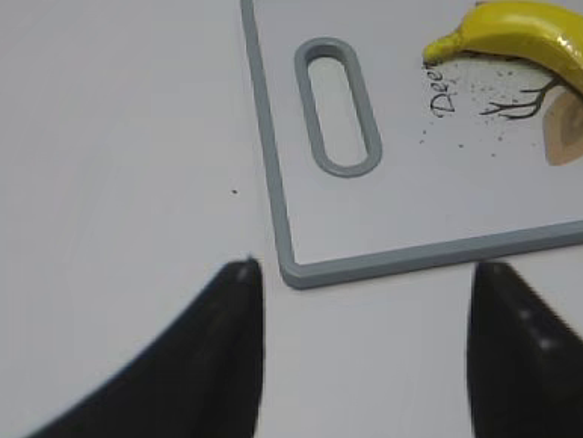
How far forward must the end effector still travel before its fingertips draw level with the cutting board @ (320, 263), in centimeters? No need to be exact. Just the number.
22

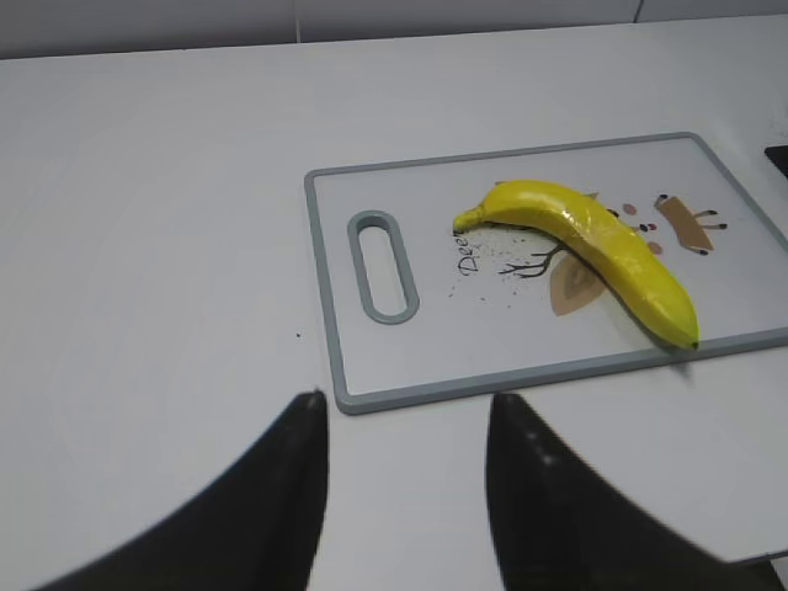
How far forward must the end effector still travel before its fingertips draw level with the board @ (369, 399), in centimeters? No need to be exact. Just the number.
22

